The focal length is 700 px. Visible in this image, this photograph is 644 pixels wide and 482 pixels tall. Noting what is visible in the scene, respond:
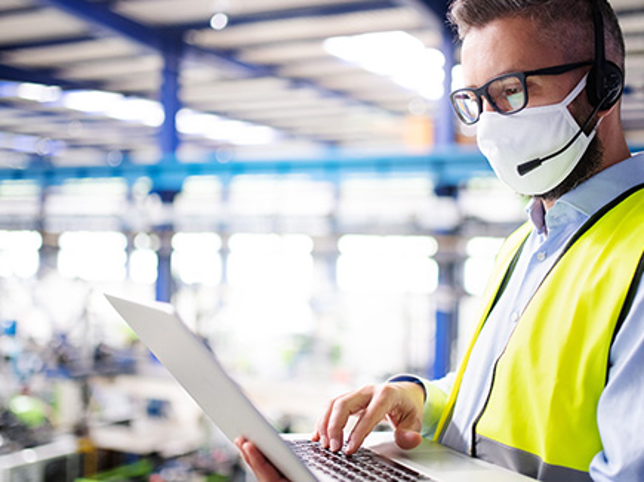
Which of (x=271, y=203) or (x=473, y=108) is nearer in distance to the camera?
(x=473, y=108)

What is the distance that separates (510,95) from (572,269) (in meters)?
0.35

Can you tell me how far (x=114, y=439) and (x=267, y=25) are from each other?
4.96 meters

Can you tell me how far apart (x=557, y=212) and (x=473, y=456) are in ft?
1.54

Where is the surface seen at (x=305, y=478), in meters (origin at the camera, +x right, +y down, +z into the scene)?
(-0.02, 0.35, 1.02)

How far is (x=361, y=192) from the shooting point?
42.1 ft

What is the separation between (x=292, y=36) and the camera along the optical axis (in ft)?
26.8

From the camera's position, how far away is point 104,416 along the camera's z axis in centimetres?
910

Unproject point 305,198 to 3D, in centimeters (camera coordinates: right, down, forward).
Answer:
(-28, -73, 1216)

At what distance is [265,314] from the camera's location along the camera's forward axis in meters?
13.9

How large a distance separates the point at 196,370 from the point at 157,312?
0.44 ft

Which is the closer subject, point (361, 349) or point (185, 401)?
point (185, 401)

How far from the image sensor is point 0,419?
7599 mm

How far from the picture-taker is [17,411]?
8075mm

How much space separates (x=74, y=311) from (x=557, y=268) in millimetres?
17919

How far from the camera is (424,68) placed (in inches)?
336

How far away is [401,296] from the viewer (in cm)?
1304

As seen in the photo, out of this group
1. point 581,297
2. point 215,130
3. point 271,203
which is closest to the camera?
point 581,297

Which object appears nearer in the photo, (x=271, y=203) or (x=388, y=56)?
(x=388, y=56)

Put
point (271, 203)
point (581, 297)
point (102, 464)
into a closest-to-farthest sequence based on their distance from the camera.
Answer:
point (581, 297) → point (102, 464) → point (271, 203)

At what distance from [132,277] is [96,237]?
49.5 inches

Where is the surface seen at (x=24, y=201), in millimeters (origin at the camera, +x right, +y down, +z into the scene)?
(-5109, -676, 12287)

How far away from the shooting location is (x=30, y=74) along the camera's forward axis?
10200 mm
